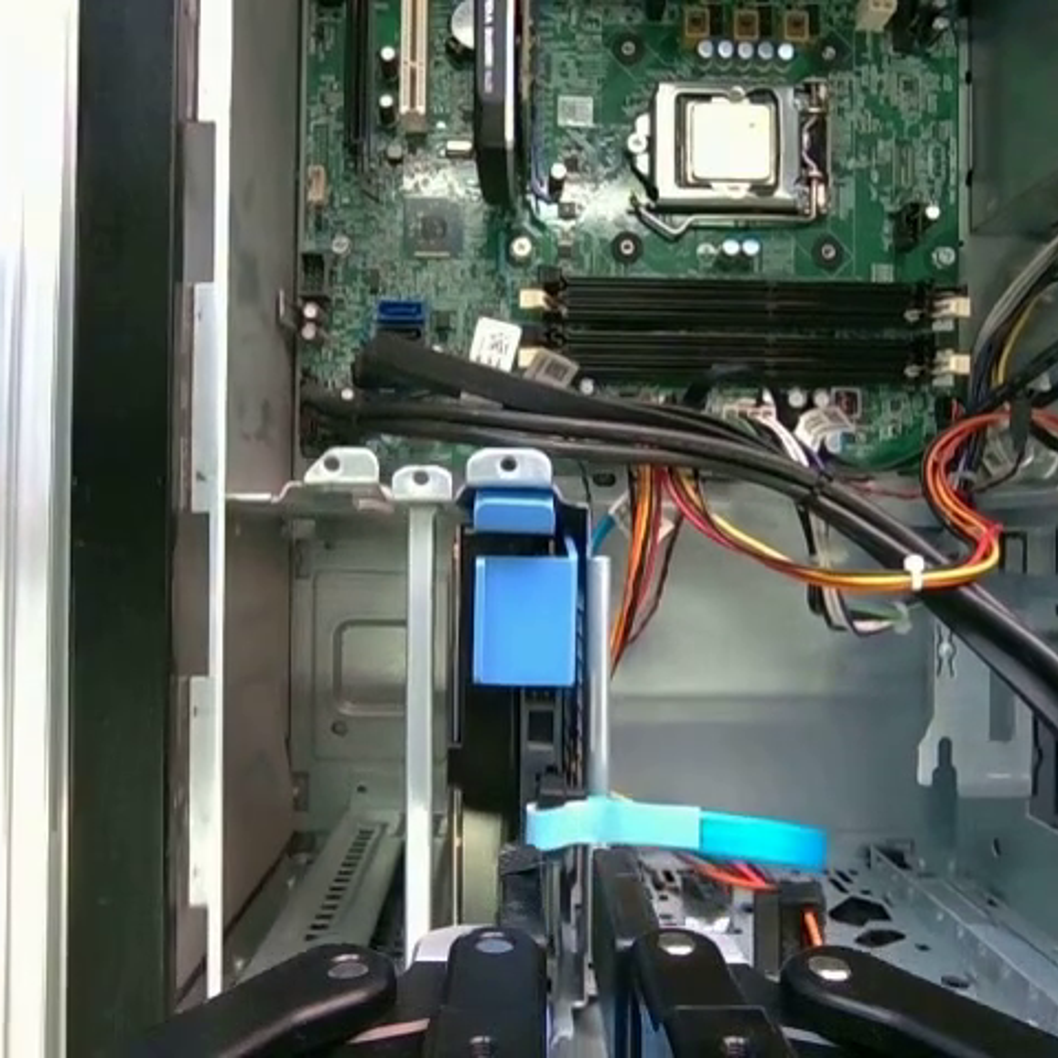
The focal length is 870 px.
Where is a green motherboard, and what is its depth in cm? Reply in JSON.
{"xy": [397, 219], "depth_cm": 32.2}
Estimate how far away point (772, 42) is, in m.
0.323
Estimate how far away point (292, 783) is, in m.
0.320
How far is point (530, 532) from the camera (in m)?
0.178
